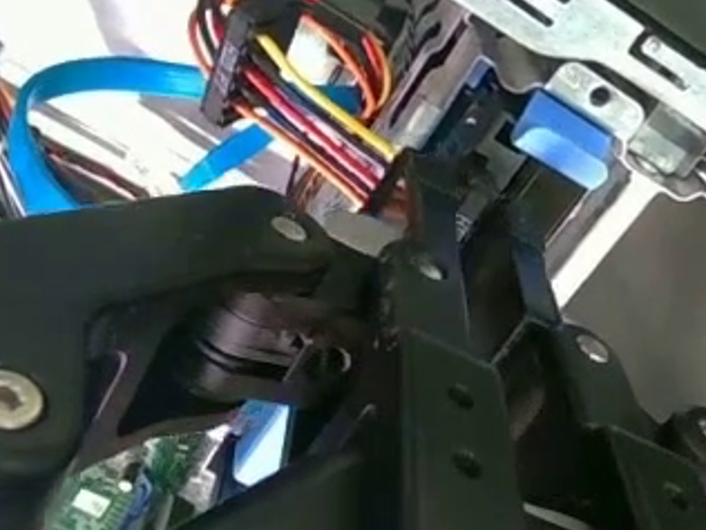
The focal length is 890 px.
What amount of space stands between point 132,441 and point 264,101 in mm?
77

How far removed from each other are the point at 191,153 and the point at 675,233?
0.17 meters

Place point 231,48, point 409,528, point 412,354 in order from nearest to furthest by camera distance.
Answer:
point 409,528
point 412,354
point 231,48

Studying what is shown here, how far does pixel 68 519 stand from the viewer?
15.12 inches

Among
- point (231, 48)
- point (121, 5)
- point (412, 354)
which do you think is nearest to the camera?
point (412, 354)

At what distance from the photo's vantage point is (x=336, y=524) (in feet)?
0.25

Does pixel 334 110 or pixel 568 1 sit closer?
pixel 568 1

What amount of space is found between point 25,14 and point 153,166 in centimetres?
6.5

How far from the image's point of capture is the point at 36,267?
0.278 ft

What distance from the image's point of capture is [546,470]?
108 mm

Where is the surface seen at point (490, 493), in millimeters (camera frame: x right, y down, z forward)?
(12, 20, 78)

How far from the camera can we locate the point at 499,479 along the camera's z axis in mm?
80

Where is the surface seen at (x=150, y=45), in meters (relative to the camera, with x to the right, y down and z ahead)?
(-0.069, -0.075, 0.308)

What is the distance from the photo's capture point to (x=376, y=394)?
0.09 metres

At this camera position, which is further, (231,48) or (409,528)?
(231,48)

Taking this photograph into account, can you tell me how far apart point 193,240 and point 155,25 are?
0.22 m

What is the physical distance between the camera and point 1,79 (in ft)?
0.99

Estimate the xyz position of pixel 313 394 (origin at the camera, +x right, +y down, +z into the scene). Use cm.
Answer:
(-0.5, 1.6, 11.2)

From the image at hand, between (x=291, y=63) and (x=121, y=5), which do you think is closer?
(x=291, y=63)

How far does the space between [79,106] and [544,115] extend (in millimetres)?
216

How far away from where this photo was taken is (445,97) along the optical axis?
16.0 centimetres

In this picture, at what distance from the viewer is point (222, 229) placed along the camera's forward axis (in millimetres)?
106

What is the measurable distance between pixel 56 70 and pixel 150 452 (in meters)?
0.23
